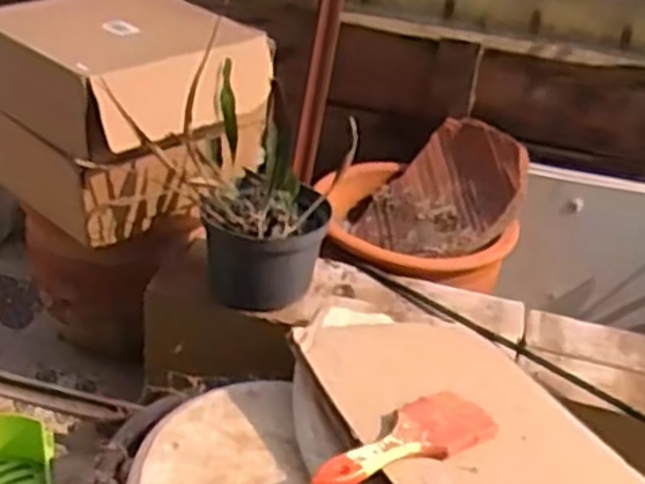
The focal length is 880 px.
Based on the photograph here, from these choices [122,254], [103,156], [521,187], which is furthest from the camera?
[521,187]

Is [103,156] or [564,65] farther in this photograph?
[564,65]

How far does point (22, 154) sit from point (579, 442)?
0.689 meters

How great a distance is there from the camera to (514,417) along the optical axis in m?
0.813

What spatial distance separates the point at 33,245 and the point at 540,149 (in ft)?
2.364

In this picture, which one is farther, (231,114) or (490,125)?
(490,125)

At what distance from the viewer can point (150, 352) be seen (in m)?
1.012

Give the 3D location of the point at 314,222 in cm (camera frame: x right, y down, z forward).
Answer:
(-0.9, -2.2, 96.9)

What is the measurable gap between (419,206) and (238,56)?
0.357m

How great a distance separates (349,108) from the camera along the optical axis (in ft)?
4.156

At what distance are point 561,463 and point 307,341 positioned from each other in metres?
0.262

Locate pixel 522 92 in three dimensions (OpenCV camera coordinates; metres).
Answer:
(0.282, -0.211, 1.250)

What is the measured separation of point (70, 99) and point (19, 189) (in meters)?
0.197

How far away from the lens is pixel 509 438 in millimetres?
785

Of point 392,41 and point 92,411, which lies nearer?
point 92,411

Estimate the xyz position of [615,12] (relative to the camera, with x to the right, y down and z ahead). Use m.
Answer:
(0.390, -0.305, 1.184)

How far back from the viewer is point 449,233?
1178 mm

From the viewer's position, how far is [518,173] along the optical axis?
1.194 metres

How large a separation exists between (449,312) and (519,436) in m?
0.235

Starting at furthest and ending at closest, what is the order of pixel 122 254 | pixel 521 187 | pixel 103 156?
pixel 521 187 > pixel 122 254 > pixel 103 156

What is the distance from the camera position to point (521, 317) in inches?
40.18

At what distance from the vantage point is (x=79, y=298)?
1066 millimetres

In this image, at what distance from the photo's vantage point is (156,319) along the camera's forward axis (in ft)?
3.291
